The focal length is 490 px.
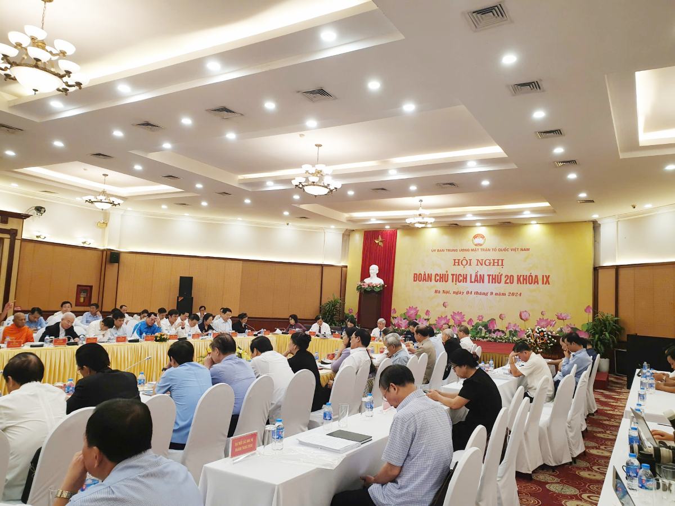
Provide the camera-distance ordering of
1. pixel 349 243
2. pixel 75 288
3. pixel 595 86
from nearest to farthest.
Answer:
pixel 595 86
pixel 75 288
pixel 349 243

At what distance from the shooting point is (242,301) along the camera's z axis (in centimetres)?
1494

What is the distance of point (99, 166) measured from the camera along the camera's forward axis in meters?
9.13

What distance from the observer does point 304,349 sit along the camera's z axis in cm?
520

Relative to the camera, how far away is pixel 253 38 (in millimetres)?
4684

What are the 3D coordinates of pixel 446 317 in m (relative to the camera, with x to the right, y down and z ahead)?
(3.14, 1.88, 14.03)

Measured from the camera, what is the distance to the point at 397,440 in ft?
8.07

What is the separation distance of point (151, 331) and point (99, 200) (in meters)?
3.45

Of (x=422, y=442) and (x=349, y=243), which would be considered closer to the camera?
(x=422, y=442)

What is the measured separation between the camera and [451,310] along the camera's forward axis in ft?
46.0

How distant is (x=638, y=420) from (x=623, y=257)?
32.8 ft

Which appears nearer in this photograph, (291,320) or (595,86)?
(595,86)

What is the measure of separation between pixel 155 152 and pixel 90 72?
2432 millimetres

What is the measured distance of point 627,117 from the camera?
589 cm

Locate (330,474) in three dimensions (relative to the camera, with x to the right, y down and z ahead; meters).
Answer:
(-0.04, 1.17, 2.57)

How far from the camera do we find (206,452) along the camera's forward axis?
3424mm

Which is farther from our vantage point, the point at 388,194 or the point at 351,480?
the point at 388,194

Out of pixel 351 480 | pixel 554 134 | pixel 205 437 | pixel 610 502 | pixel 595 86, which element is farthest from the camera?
pixel 554 134

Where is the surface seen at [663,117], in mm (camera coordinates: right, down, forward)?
(4322, -1801, 6445)

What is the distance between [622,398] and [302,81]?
815 cm

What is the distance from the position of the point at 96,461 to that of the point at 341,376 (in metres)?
3.54

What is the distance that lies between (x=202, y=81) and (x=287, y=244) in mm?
10354

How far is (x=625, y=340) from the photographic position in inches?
444
